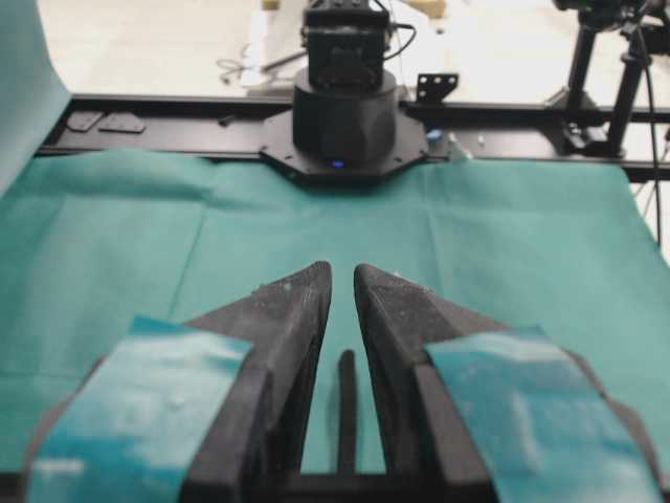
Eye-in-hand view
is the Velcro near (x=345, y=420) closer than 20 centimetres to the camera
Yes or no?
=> No
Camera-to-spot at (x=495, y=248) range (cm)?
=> Around 67.9 centimetres
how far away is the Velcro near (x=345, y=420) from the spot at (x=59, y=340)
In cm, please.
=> Around 25.1 centimetres
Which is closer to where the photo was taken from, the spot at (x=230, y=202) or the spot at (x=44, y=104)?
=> The spot at (x=230, y=202)
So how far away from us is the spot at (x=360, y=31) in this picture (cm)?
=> Around 71.6 centimetres
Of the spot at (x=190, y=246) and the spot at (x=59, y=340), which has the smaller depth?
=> The spot at (x=59, y=340)
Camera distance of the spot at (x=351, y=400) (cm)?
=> Around 49.8 centimetres
